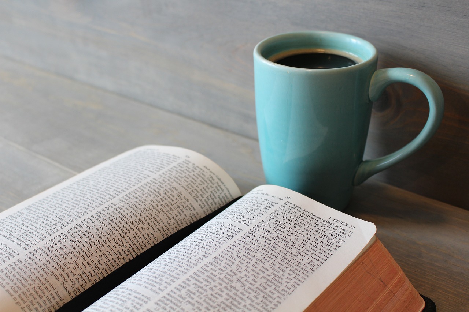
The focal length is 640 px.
the mug rim located at [316, 43] distance from the book's right page located at [250, 258] (inches): 6.8
the black coffee depth (from camera) (inches): 17.7
the teal ceramic mug located at [325, 111] ↔ the black coffee located at [316, 61] distance (inches): 1.9
straight-line distance point [37, 248] to the mug handle located at [425, 132] (inches): 10.4
camera depth of the teal ceramic mug (inches): 16.6
point [325, 73] ↔ point [433, 163] distance (inches): 5.5
the mug handle depth estimate (inches): 16.8
shallower of the mug rim and the book's right page located at [250, 258]: book's right page
